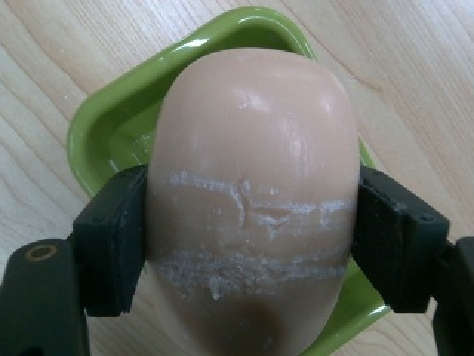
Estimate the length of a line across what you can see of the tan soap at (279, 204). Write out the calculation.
Physical size ~ 5.6 cm
Edge pixels: (146, 197), (355, 208)
Size in pixels = sqrt((355 - 146)**2 + (208 - 197)**2) = 209 px
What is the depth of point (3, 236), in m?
0.138
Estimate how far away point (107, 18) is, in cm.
13.6
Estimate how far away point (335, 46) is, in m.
0.152
